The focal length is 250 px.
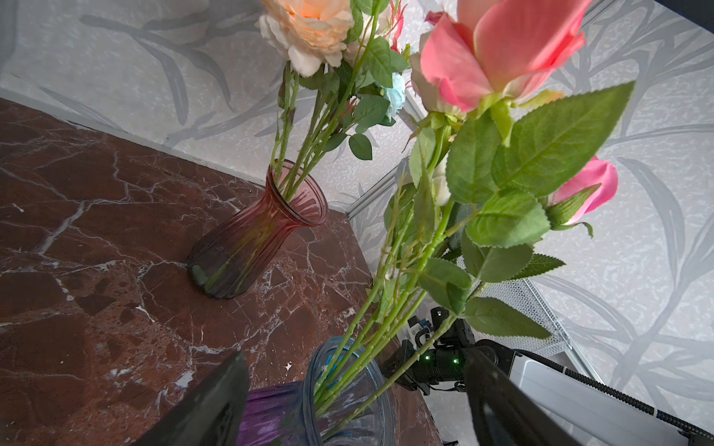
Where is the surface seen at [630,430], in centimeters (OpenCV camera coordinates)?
(34.6, 24.6, 31.4)

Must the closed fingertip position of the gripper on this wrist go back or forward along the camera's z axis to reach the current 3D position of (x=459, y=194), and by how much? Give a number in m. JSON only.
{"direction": "forward", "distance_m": 0.059}

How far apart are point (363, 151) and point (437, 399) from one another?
717 millimetres

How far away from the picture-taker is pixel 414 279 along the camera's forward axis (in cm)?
17.7

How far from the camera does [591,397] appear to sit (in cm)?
33.6

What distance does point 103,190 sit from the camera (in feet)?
1.155

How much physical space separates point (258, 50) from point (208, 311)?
415 millimetres

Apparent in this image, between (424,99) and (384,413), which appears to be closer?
(424,99)

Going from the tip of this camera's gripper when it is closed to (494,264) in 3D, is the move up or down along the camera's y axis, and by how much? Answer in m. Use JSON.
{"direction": "up", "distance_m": 0.024}

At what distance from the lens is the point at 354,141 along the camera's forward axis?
1.154 feet

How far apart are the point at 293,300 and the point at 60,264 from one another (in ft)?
1.074

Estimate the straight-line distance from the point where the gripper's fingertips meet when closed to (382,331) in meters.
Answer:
0.106

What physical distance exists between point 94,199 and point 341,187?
2.010 feet

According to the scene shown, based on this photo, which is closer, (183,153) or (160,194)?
(160,194)

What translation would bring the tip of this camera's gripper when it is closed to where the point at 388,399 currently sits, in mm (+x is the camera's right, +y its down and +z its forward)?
(31, 109, 143)

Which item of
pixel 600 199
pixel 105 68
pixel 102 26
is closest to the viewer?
pixel 600 199

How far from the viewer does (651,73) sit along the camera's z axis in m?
0.580

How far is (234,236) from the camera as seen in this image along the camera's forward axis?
0.346 m

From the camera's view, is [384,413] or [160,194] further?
[160,194]

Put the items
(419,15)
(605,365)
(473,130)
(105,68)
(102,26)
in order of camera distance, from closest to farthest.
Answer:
(473,130)
(102,26)
(105,68)
(419,15)
(605,365)

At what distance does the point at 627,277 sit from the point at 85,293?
947 millimetres

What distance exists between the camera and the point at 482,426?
8.2cm

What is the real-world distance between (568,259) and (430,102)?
655 mm

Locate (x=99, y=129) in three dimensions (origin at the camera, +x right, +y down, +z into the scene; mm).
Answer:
(-408, -138, 398)

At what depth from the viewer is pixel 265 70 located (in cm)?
46.8

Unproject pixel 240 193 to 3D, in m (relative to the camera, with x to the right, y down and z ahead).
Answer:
(-0.257, -0.059, 0.558)

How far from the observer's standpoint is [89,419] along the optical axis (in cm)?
23.8
